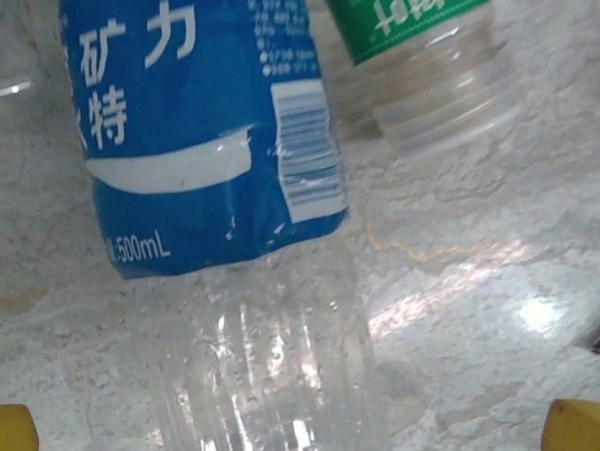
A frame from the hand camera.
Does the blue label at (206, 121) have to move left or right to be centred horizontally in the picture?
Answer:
right
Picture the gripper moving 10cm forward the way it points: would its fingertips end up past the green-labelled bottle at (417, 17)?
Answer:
Yes.
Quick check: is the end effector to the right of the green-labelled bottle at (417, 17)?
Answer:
No.
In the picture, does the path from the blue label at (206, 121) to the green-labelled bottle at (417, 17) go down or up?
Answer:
up
